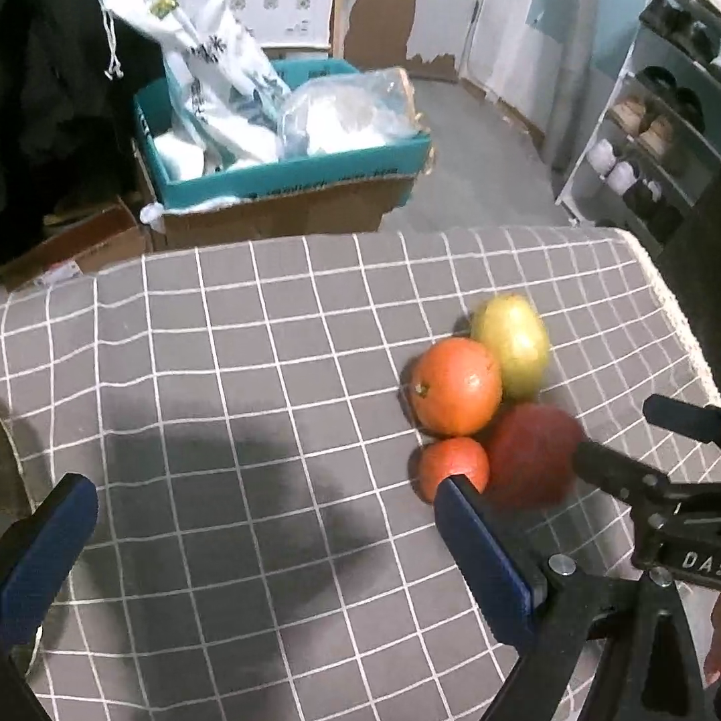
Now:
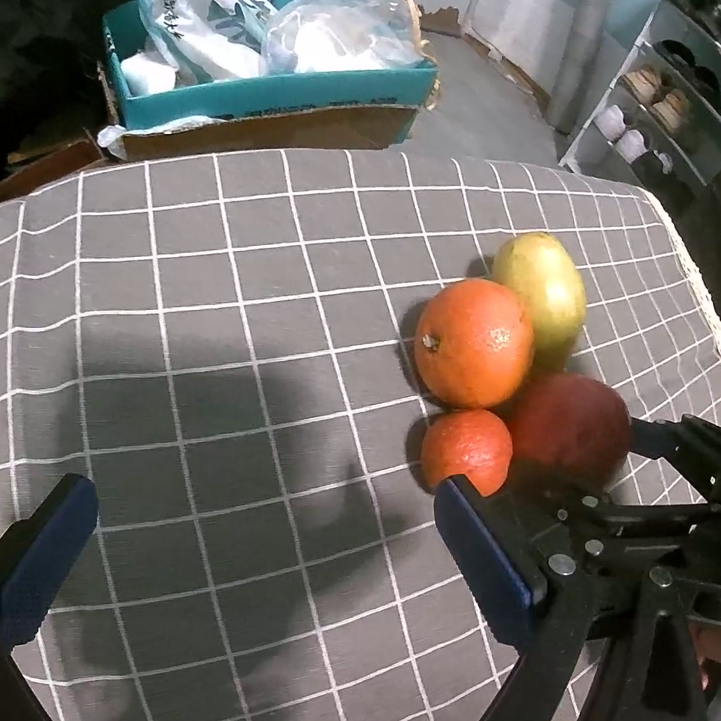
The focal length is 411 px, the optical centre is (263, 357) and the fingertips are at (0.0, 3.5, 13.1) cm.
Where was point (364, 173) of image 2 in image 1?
[369, 252]
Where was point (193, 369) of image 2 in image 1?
[244, 415]
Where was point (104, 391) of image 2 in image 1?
[178, 431]
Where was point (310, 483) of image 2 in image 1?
[335, 496]
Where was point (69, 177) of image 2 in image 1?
[132, 258]
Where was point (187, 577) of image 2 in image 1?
[243, 567]
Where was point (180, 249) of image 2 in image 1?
[229, 322]
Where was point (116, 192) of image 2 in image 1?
[174, 275]
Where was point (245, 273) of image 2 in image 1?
[279, 340]
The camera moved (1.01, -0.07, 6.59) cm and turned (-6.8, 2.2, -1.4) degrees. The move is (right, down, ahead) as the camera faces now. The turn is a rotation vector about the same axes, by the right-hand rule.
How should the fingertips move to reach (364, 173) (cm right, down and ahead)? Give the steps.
Same point in image 1: (369, 252)
Lens distortion: too large to triangulate
Estimated depth ≈ 23.2 cm
Right of the camera ≈ 6.3 cm
Down from the camera ≈ -11.5 cm
Offset = (right, down, depth) − fingertips = (6.3, -11.5, 23.2) − (0.0, 3.5, 13.1) = (6.3, -15.0, 10.1) cm
Would closing now pinch that exact spot? no
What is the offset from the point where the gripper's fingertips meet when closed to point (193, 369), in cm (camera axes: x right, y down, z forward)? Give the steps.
Same point in image 1: (244, 415)
Lens distortion: small
Without the rotation = (244, 415) rotated by (6.8, -2.2, 1.4) degrees = (228, 365)
Shift in x = 228 − 193 = 35 px
Pixels from centre = 228 − 263 = -35 px
Depth = (focal length × move right − pixels from centre × move ahead) ÷ shift = (411 × 1.01 − (-35) × 6.59) ÷ 35 = (415.11 − (-230.65)) ÷ 35 = 645.76 ÷ 35 = 18.5 cm
Right of the camera = (x − centre x) × depth ÷ focal length = (193 − 263) × 18.5 ÷ 411 = -3.2 cm
Down from the camera = (y − centre y) × depth ÷ focal length = (369 − 357) × 18.5 ÷ 411 = 0.5 cm
Offset = (right, down, depth) − fingertips = (-3.2, 0.5, 18.5) − (0.0, 3.5, 13.1) = (-3.2, -3.0, 5.4) cm
Would closing now pinch that exact spot? no
